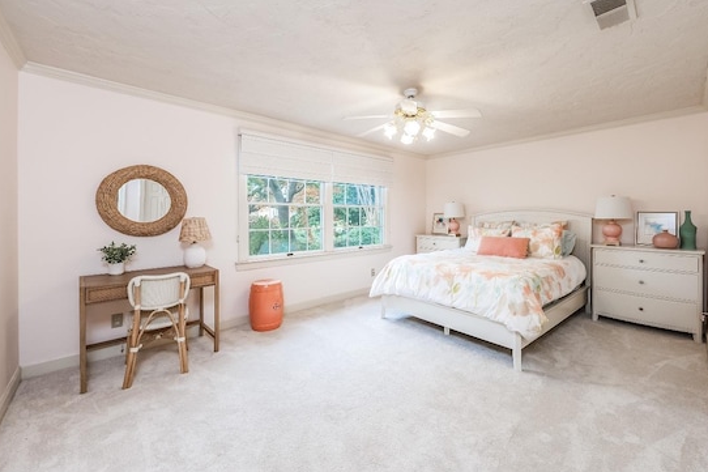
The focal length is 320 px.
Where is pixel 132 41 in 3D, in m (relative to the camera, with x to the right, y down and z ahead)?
(-1.46, -1.29, 2.21)

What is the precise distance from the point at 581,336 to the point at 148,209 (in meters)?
4.41

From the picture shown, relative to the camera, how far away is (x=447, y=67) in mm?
2389

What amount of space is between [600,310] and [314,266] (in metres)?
3.50

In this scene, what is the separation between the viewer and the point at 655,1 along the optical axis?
161cm

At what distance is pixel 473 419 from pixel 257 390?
58.6 inches

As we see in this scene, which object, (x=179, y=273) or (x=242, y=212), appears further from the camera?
(x=242, y=212)

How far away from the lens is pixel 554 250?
3713 mm

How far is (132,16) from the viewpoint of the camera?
75.9 inches

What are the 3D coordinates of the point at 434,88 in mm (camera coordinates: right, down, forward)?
(712, -1293, 2759)

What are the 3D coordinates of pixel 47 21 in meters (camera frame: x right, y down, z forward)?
(-1.83, -1.29, 2.02)

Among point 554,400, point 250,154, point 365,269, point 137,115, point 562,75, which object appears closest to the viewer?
point 554,400

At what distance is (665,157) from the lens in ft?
11.2

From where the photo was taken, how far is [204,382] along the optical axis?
2.53m

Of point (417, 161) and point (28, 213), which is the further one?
point (417, 161)

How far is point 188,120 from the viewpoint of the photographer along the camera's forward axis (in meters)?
3.35

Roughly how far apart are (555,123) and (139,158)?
4.54 metres

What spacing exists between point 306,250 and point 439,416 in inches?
111

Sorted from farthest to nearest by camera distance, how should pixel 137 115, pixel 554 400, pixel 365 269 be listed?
1. pixel 365 269
2. pixel 137 115
3. pixel 554 400

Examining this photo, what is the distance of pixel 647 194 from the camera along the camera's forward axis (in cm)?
356

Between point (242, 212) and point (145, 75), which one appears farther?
point (242, 212)

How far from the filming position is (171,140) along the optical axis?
3.26m

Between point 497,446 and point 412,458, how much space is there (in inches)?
18.9
